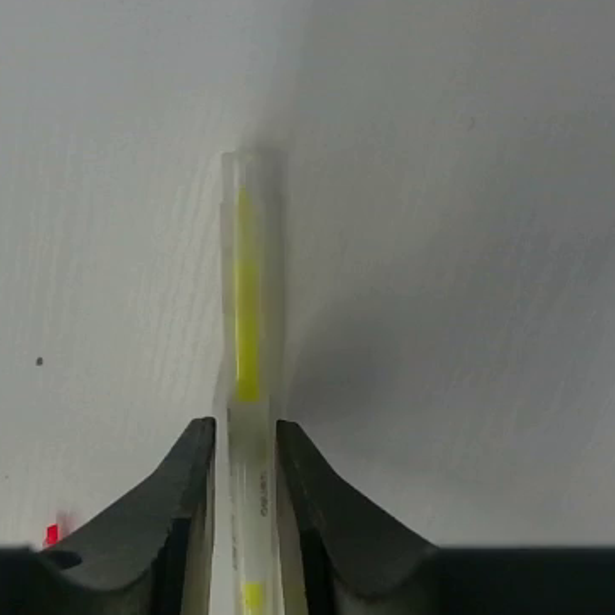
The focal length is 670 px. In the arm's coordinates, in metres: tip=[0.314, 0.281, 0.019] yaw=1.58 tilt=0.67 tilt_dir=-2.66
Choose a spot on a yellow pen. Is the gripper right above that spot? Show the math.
Yellow pen: at (248, 175)
Where the gripper would land: (251, 427)
Offset right in the picture ≈ -0.001 m
Offset up in the picture ≈ 0.056 m
Picture right, in the arm's axes = (cos(yaw), sin(yaw)) = (cos(1.58), sin(1.58)) = (-0.009, 1.000)
Picture up, in the arm's axes = (-sin(yaw), cos(yaw)) = (-1.000, -0.009)
Move = offset right * picture right + offset up * picture up = -0.001 * (-0.009, 1.000) + 0.056 * (-1.000, -0.009) = (-0.056, -0.002) m
Goal = tip + move = (0.314, 0.281) + (-0.056, -0.002) = (0.258, 0.279) m
Distance to move = sqrt((-0.056)^2 + (-0.002)^2) = 0.056 m
Lined up (within 0.02 m)? 0.056 >= 0.02, so no
